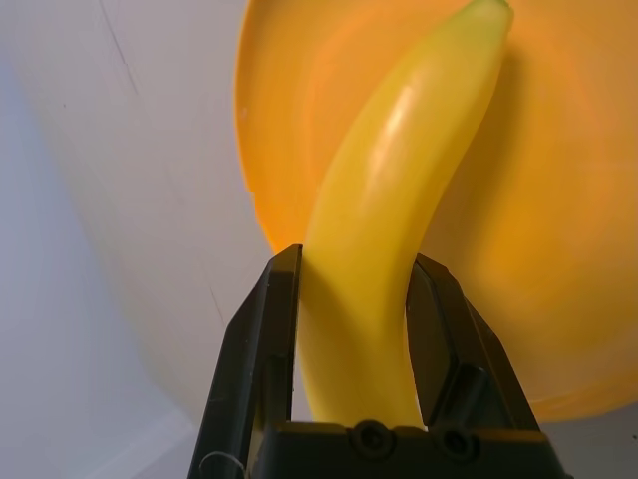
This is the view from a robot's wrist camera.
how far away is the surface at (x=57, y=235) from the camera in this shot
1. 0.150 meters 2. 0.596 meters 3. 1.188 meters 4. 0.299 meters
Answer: 2
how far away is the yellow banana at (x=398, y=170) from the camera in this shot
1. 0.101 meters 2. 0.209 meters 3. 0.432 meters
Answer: 1
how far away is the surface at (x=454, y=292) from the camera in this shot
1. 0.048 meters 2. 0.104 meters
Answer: 2
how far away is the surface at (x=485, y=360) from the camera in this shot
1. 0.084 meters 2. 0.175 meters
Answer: 1
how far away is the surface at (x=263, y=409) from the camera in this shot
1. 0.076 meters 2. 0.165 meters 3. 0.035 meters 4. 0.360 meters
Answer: 1
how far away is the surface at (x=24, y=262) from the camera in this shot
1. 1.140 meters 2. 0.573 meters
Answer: 2
